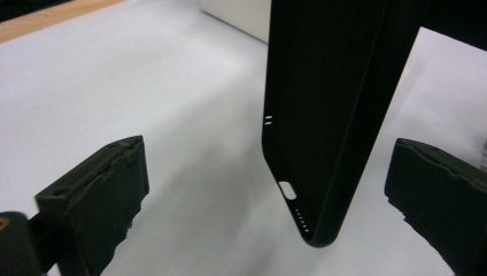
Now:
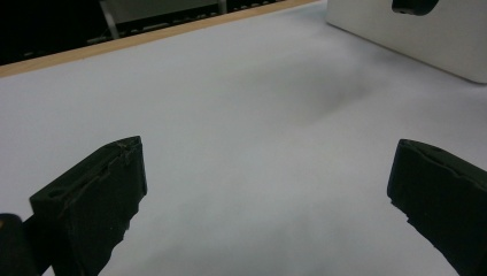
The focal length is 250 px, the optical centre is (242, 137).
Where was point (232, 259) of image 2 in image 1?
out of view
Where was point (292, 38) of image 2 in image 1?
[158, 38]
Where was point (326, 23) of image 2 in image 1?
[202, 11]
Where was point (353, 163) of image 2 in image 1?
[215, 227]
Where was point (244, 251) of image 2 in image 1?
out of view
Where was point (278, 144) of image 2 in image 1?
hidden
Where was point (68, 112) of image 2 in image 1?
out of view
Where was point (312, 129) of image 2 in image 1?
[172, 183]
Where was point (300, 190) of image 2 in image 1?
out of view
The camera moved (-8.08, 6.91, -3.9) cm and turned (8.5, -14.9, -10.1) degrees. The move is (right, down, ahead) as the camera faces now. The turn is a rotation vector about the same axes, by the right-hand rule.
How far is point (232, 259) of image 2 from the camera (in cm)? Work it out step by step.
Same point in image 1: out of view, so can't triangulate
Depth ≈ 15.5 cm
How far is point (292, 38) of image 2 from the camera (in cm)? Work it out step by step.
Same point in image 1: (158, 38)
Lens distortion: small
Without the rotation = (158, 38) rotated by (-8.5, 14.9, 10.1) degrees = (242, 76)
Parallax in x = 242 - 292 = -50 px
Pixels from centre = 242 - 242 = 0 px
Depth = (focal length * move right - pixels from centre * move ahead) / parallax = (250 * (-8.08) - 0 * (-3.9)) / (-50) = (-2020 - 0) / (-50) = -2020 / (-50) = 40.4 cm
